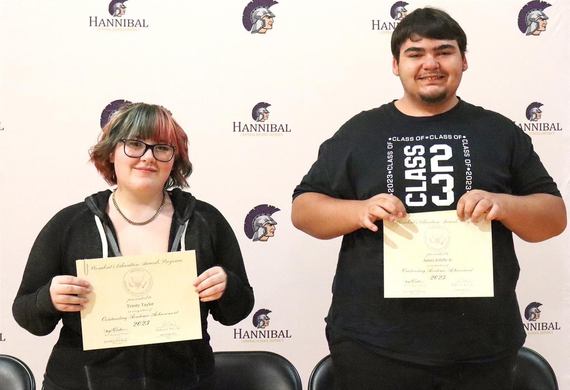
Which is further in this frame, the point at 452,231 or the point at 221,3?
the point at 221,3

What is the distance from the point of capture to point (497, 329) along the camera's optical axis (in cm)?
162

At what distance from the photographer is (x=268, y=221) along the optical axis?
2908 millimetres

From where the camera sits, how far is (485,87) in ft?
9.76

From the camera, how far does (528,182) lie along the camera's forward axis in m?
1.72

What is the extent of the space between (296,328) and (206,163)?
1.02 metres

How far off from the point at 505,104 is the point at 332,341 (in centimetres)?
190

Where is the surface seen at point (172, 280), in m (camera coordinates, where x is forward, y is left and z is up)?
(1.60, 0.33, -0.25)

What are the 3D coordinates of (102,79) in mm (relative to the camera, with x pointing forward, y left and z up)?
(2826, 954, 604)

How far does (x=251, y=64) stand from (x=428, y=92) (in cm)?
140

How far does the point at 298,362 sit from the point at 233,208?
91 cm

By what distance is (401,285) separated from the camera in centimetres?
160

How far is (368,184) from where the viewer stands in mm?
1694

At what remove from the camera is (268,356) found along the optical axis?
6.51ft

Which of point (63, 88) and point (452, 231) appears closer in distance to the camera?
point (452, 231)

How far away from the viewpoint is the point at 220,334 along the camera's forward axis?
2914 mm

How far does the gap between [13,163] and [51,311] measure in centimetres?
153

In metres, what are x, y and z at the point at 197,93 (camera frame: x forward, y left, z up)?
(2.87, 0.47, 0.54)

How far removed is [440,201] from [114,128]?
1031 mm

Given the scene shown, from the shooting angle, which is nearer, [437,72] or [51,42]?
[437,72]

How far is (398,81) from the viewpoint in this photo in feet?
9.76
